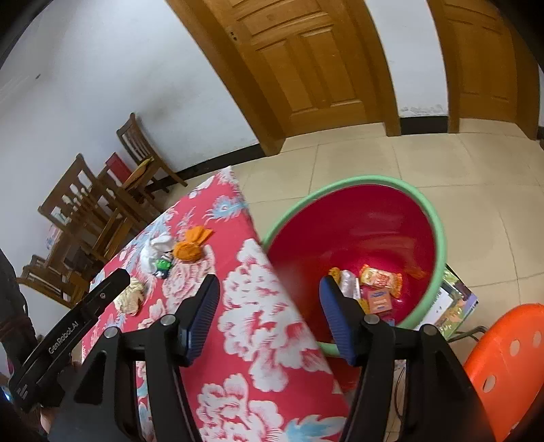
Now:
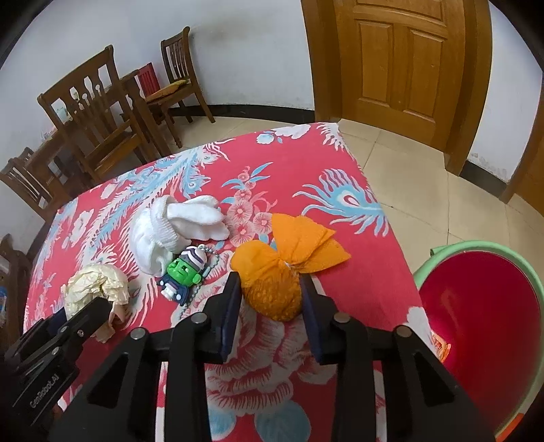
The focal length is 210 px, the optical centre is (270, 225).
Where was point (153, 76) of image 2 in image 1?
[121, 163]
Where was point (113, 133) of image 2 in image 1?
[108, 223]
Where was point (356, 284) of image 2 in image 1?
[222, 240]
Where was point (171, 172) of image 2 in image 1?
[154, 231]
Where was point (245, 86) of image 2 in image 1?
[198, 146]
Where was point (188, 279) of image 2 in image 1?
[165, 265]
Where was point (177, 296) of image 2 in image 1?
[162, 274]
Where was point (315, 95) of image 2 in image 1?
[253, 130]
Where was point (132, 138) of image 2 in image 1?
[125, 222]
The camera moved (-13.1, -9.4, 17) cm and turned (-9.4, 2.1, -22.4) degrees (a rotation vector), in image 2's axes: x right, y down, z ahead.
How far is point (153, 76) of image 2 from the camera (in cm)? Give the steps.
Same point in image 1: (121, 163)
Lens distortion: too large to triangulate
Depth ≈ 144.3 cm
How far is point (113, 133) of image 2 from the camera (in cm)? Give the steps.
Same point in image 1: (108, 223)
Lens distortion: too large to triangulate
Depth ≈ 74.0 cm
